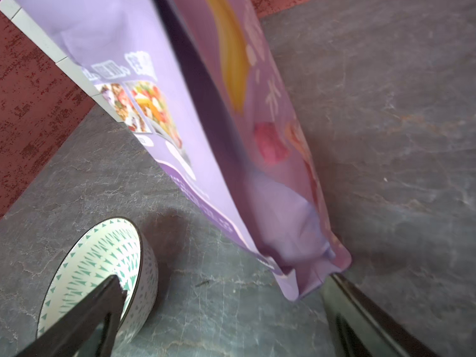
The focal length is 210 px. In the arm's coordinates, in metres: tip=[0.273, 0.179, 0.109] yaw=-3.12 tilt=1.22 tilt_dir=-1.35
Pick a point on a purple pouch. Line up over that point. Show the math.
Purple pouch: pixel (168, 45)
Where the gripper would land: (281, 318)
Error right in the picture ~ 0.022 m, after correcting for the viewing angle (in raw pixels, the point is left of the landing spot)
Error up in the picture ~ 0.041 m
Picture right, in the arm's axes = (cos(yaw), sin(yaw)) = (cos(-3.12), sin(-3.12)) = (-1.000, -0.022)
Picture up, in the arm's axes = (-sin(yaw), cos(yaw)) = (0.022, -1.000)
Move = error right * picture right + error up * picture up = 0.022 * (-1.000, -0.022) + 0.041 * (0.022, -1.000) = (-0.021, -0.041) m
Goal = tip + move = (0.273, 0.179) + (-0.021, -0.041) = (0.252, 0.138) m
Distance to move = sqrt((-0.021)**2 + (-0.041)**2) = 0.046 m
Already lined up (within 0.02 m)? 0.046 >= 0.02, so no
